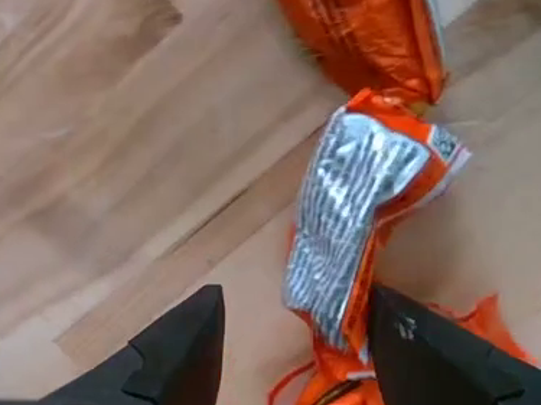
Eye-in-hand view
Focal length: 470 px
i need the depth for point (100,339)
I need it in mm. 149 mm.
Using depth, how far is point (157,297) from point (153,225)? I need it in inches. 0.9 in.
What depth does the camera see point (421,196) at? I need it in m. 0.107 m.
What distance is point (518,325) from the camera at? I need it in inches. 5.9 in.
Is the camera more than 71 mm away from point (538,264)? Yes.
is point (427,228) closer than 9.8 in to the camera Yes.
